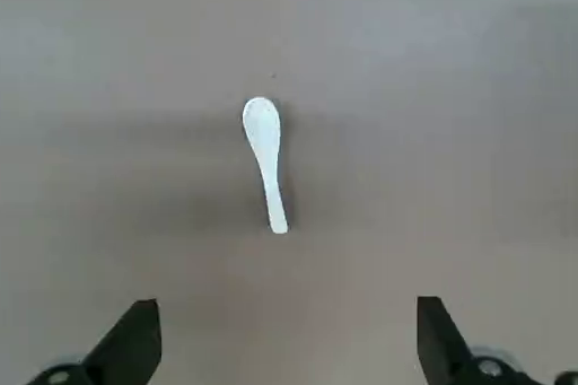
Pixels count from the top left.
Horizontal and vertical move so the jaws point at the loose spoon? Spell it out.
Left by two inches and up by zero inches.
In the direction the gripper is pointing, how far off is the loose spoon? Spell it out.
Eleven inches.
